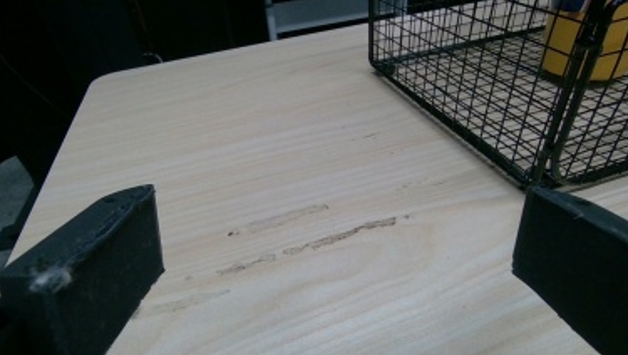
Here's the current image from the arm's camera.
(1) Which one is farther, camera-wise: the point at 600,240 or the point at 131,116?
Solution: the point at 131,116
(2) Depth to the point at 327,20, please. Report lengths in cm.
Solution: 205.8 centimeters
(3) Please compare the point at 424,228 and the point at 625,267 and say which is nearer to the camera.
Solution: the point at 625,267
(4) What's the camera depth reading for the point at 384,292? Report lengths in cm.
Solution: 16.2 centimeters
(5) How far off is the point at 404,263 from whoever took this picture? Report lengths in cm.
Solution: 17.3 centimeters
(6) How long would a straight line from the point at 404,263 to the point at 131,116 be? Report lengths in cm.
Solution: 28.6 centimeters
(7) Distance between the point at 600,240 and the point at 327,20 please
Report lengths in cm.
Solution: 218.9 centimeters
